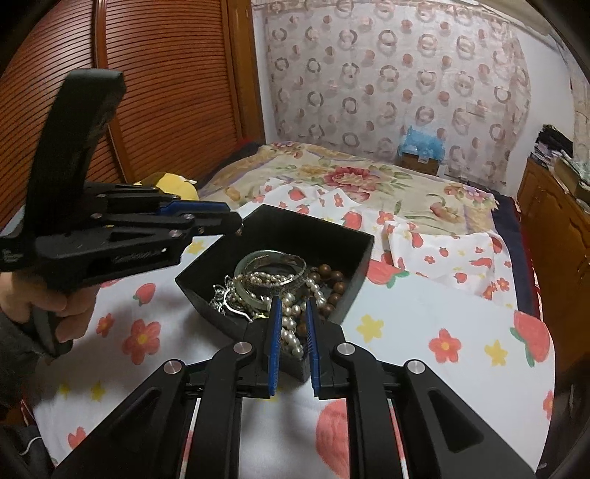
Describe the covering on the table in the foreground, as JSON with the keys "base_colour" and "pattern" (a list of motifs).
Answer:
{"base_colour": "white", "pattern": ["strawberries", "flowers", "stars"]}
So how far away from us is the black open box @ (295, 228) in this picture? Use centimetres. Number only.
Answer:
23.6
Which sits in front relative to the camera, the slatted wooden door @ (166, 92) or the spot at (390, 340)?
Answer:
spot at (390, 340)
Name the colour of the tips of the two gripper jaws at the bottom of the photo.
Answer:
Blue
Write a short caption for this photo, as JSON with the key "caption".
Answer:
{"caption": "Grippers around an open box of beaded jewellery in a bedroom"}
